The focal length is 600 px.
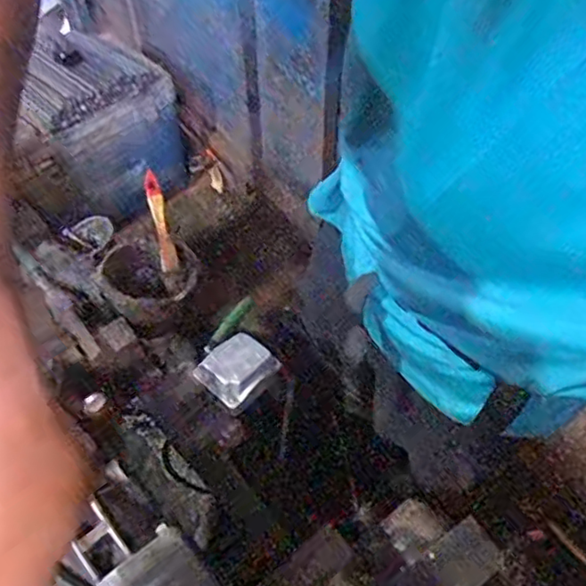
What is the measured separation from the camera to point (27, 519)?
209 mm

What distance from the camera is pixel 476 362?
0.426 meters

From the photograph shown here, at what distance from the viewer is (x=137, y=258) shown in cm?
78.0

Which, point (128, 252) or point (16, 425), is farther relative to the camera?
point (128, 252)

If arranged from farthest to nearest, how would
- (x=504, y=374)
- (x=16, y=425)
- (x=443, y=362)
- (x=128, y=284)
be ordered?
(x=128, y=284) > (x=443, y=362) > (x=504, y=374) > (x=16, y=425)

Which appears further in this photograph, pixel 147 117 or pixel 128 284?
pixel 147 117

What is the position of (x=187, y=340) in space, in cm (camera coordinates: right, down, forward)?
(-14.0, 6.3, 79.3)

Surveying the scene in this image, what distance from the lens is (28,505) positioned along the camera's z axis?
208 mm

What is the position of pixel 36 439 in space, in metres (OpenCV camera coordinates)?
(-0.088, 0.051, 0.205)

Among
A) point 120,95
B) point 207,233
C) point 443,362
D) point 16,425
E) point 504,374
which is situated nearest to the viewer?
point 16,425

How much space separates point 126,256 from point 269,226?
0.209 metres

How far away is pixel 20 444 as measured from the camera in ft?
0.667

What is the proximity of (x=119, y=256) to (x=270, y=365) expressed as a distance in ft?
0.800

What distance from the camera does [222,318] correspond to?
2.672 ft

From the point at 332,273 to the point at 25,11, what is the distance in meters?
0.526

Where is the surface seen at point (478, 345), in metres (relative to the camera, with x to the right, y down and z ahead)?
(0.127, 0.036, 0.409)

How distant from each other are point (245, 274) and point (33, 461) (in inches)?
24.95

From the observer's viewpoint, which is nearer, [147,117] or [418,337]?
[418,337]

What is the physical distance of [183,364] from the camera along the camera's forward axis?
78.7 cm

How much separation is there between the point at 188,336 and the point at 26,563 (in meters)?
0.580

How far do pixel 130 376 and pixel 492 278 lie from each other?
0.530m

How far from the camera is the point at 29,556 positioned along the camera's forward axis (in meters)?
0.217

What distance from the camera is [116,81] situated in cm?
139.2
